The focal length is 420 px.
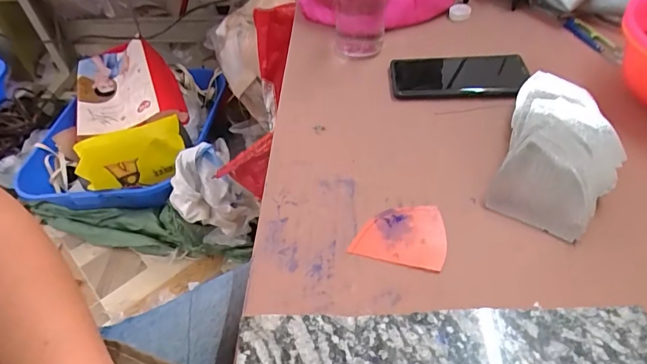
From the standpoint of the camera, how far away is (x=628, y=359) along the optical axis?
28.6cm

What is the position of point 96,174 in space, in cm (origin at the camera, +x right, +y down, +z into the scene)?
(-55.9, -1.9, 104.8)

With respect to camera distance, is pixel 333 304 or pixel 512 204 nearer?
pixel 333 304

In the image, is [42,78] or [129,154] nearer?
[129,154]

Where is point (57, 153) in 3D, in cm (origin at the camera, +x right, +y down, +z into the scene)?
(-79.0, -8.5, 126.2)

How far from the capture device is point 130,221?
119.2cm

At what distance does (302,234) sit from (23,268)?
211 mm

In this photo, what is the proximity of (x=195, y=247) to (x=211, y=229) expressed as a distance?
2.55 inches

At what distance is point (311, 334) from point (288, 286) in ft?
0.178

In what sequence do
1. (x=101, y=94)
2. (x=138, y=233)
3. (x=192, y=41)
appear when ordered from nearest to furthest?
(x=138, y=233) → (x=101, y=94) → (x=192, y=41)

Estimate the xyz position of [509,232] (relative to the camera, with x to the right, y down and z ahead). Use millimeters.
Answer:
(165, 45, 376)

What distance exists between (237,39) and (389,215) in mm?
788

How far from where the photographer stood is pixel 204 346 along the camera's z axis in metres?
0.414

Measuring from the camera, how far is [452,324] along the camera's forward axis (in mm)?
308

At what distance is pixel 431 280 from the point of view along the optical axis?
346mm

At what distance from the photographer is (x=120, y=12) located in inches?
60.32

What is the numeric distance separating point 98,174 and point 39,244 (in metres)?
0.814

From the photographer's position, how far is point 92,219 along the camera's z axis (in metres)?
1.235

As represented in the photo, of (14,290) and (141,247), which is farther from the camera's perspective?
(141,247)

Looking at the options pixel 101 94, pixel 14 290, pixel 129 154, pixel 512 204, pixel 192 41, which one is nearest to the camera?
pixel 14 290

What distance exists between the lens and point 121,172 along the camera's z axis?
42.17 inches

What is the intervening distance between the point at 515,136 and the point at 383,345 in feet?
0.783

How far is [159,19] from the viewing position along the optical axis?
5.494ft
